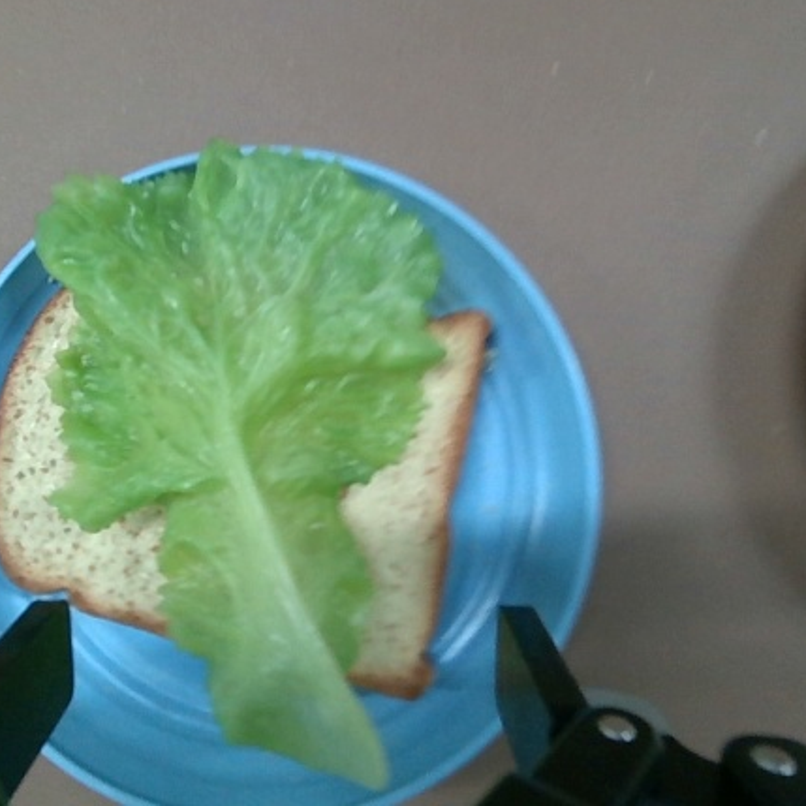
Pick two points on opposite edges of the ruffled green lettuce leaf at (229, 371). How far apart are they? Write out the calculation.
Real span ≈ 13.4 cm
Opposite edges: (192, 652), (259, 149)
Apparent span = √((259 − 192)² + (652 − 149)²) = 507 px
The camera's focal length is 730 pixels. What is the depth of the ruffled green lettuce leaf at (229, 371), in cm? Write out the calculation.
Depth = focal length × real span ÷ apparent span = 730 × 13.4 ÷ 507 = 19.3 cm
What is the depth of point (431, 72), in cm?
25.0
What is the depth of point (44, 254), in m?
0.19
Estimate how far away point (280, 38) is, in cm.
25.4
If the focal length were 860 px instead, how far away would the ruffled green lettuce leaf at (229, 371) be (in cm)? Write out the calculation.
Depth = focal length × real span ÷ apparent span = 860 × 13.4 ÷ 507 = 22.7 cm
